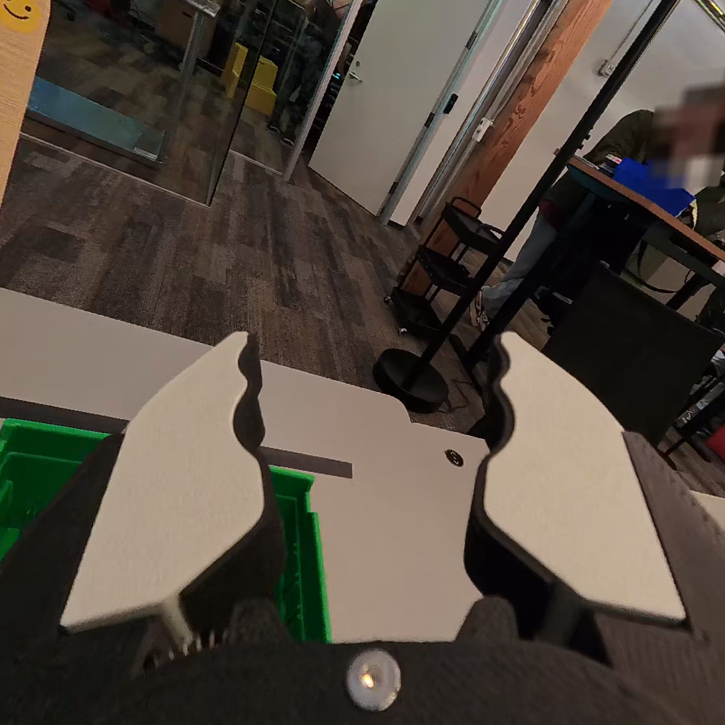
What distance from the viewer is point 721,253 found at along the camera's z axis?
1961 mm

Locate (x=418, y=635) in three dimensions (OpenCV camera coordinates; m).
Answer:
(0.054, 0.257, 0.435)

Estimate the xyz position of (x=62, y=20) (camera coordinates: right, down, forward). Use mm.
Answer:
(-2702, -3097, 4246)

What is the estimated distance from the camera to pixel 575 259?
2.49 meters

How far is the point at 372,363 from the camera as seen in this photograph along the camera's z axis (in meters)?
2.22

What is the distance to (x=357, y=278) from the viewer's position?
2925 mm

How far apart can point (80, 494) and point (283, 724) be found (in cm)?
5.2

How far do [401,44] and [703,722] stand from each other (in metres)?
4.58

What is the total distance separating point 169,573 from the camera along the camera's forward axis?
6.6cm

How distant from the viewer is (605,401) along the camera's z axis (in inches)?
47.35

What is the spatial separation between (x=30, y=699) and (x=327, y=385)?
61.4 cm

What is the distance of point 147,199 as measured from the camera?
2.42 meters

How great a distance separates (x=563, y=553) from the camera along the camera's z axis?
67 mm

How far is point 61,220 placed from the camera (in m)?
1.92

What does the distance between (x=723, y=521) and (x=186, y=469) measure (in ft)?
4.46

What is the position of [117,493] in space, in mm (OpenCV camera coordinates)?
(-41, 22, 79)
